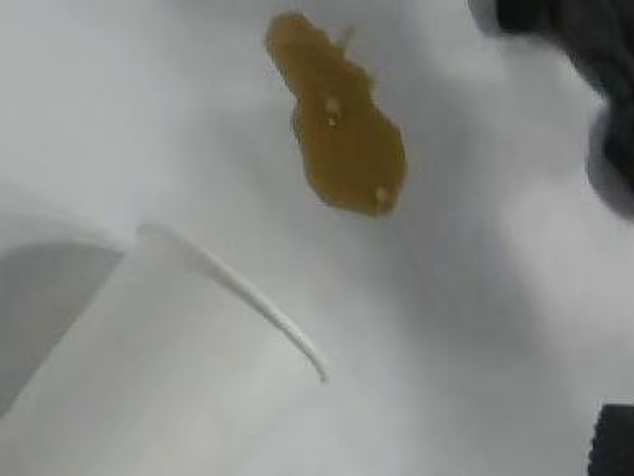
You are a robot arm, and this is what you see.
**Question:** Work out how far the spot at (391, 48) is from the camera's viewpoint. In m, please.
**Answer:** The spot at (391, 48) sits about 0.327 meters away.

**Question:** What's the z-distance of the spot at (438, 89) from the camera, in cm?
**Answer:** Its depth is about 33.6 centimeters.

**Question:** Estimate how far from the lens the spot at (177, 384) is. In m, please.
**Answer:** Depth: 0.196 meters.

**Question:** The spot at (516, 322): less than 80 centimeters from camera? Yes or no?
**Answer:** Yes

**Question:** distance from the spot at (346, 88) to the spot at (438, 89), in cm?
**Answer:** approx 4.4 centimeters

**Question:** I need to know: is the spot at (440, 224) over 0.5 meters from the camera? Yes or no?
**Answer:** No

